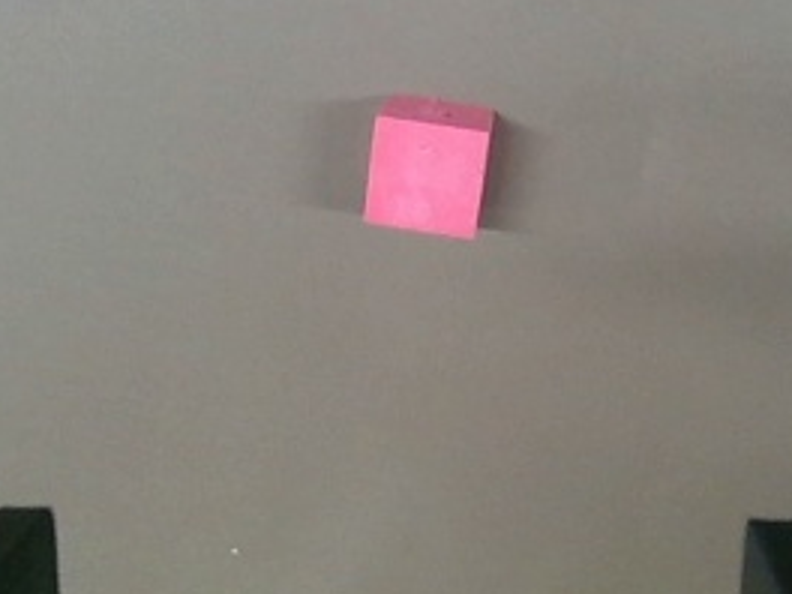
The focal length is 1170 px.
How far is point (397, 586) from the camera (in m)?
0.73
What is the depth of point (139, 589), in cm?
74.0
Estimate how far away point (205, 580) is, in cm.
73.6
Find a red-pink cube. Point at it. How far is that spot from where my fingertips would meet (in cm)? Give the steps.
Where the fingertips would meet: pixel (401, 584), depth ≈ 16.4 cm
Red-pink cube: pixel (427, 145), depth ≈ 60.8 cm
Ahead = object depth - fingertip depth = 60.8 - 16.4 = 44.4 cm
Right of the fingertips ≈ -1.4 cm
Down from the fingertips ≈ -6.2 cm
Straight-line distance = sqrt(ahead^2 + right^2 + down^2) = sqrt(44.4^2 + (-1.4)^2 + (-6.2)^2) = 44.9 cm
